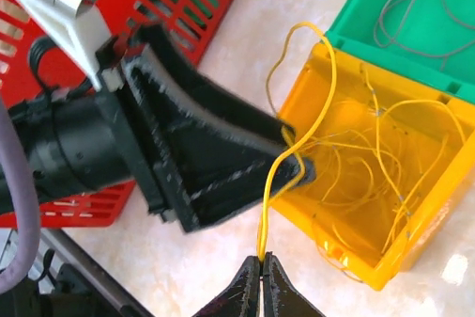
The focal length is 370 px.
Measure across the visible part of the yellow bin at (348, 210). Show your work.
True span ≈ 12.3 cm
Edges: (345, 269), (421, 84)
Span in the image = sqrt((421 - 345)^2 + (269 - 84)^2) = 200 px
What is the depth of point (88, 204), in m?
0.449
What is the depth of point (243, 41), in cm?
42.7
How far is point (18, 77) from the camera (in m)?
0.320
